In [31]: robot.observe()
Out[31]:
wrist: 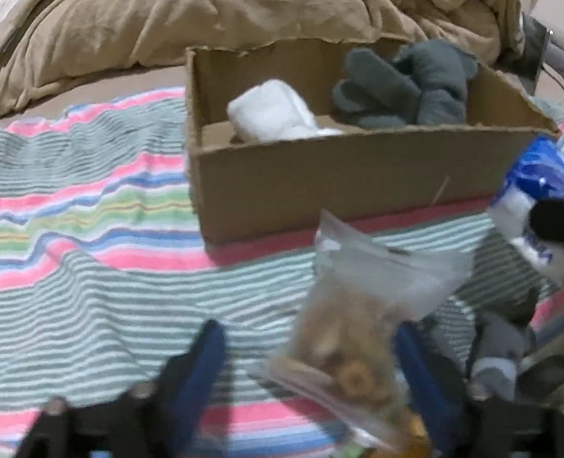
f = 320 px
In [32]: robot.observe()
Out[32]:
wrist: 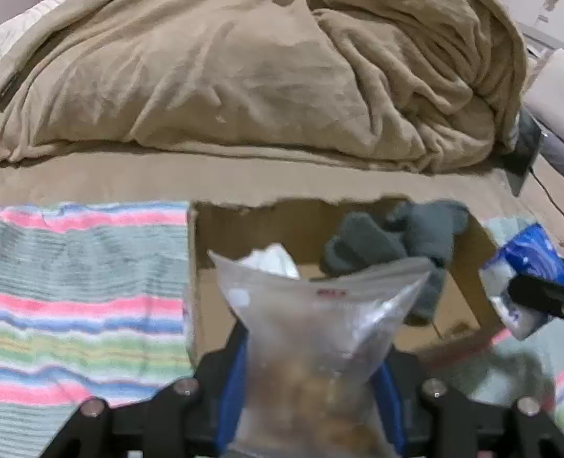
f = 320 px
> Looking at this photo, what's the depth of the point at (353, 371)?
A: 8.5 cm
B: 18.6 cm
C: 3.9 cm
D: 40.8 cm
A
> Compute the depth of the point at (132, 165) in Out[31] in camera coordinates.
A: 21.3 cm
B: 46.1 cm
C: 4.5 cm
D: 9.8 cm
A
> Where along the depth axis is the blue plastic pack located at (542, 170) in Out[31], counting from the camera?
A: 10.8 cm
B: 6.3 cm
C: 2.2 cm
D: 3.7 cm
A
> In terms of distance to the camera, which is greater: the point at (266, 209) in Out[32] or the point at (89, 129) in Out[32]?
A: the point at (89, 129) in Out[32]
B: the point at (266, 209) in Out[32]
A
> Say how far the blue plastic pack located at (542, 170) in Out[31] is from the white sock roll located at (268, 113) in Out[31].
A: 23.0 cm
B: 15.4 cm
B
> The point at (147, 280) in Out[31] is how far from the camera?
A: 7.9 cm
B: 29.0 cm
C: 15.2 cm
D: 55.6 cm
C
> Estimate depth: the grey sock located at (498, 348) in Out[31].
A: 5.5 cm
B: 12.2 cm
B
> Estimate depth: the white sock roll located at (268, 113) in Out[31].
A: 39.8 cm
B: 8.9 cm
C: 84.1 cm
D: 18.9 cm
D
